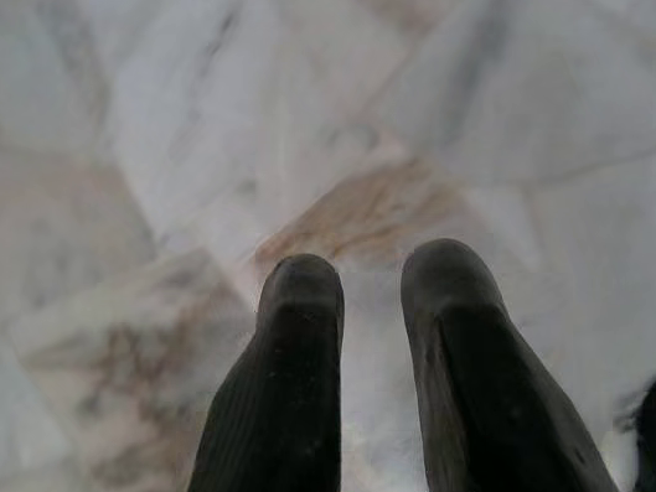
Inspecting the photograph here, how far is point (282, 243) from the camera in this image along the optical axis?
2.236 feet

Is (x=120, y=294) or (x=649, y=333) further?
(x=120, y=294)

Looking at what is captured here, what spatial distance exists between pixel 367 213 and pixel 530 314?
0.242m

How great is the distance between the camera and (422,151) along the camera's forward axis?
670 mm

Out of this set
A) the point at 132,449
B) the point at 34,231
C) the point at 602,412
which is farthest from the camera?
the point at 34,231

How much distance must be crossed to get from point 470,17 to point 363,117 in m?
0.200

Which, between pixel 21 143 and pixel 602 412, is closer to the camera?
pixel 602 412

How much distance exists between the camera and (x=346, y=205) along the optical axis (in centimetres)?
67.6

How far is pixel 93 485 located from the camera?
0.680 m

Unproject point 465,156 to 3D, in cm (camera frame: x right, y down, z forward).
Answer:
(18.2, -11.7, 66.2)

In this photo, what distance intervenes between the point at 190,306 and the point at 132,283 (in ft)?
0.309

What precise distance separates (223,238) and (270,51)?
276mm

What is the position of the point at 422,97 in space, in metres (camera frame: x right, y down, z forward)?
(0.127, -0.200, 0.680)

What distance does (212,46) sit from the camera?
75.4cm

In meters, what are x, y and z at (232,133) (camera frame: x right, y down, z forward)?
(-0.133, -0.157, 0.714)

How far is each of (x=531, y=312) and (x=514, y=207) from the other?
0.136 meters

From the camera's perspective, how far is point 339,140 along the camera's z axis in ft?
2.257

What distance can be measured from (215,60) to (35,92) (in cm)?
33.8

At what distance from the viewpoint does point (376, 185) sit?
67.4 cm

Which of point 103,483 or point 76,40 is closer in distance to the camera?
point 103,483

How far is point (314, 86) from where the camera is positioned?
2.307 ft

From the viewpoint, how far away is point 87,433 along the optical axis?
0.690 metres

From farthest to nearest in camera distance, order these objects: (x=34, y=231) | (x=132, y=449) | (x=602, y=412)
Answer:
(x=34, y=231) → (x=132, y=449) → (x=602, y=412)
